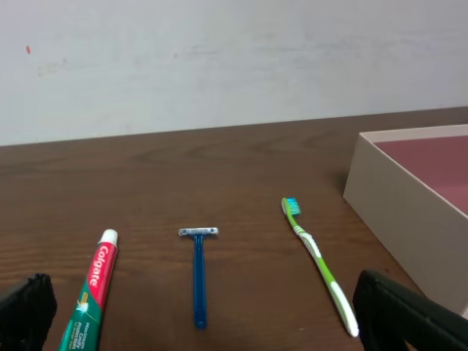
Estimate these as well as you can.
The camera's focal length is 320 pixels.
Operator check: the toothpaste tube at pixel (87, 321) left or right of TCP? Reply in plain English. That's left.
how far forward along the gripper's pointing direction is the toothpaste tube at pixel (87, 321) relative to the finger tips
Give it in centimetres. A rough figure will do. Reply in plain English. Approximately 11 centimeters.
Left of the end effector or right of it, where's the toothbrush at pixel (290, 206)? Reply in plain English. Easy: right.
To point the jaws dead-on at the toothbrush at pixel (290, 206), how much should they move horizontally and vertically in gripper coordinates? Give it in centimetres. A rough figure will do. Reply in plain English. The alignment correction needed for the toothbrush at pixel (290, 206) in the end effector's frame is 11 centimeters right and 13 centimeters down.
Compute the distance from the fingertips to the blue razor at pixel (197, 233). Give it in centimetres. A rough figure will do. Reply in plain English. About 27 centimeters from the blue razor at pixel (197, 233).
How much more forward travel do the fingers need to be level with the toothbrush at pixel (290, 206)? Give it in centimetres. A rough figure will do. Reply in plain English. Approx. 26 centimeters.
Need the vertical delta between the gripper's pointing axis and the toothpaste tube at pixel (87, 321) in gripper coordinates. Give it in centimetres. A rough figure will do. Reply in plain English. That's 15 centimeters down, gripper frame.
